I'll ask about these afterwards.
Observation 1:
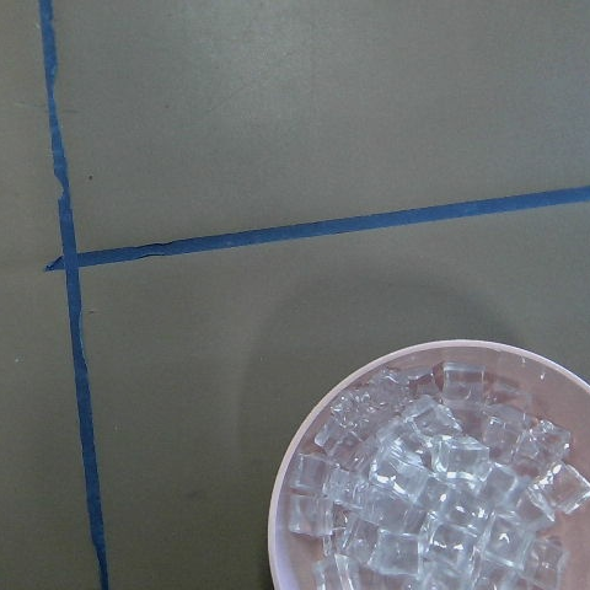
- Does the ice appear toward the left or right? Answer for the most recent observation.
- right
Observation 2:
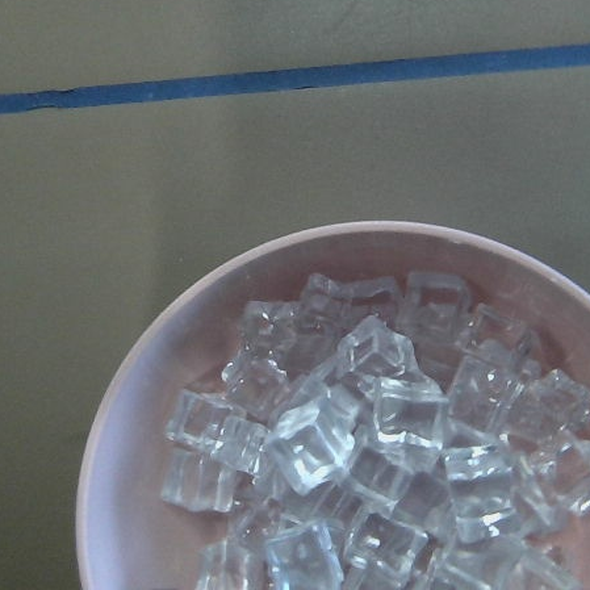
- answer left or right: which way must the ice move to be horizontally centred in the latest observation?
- right
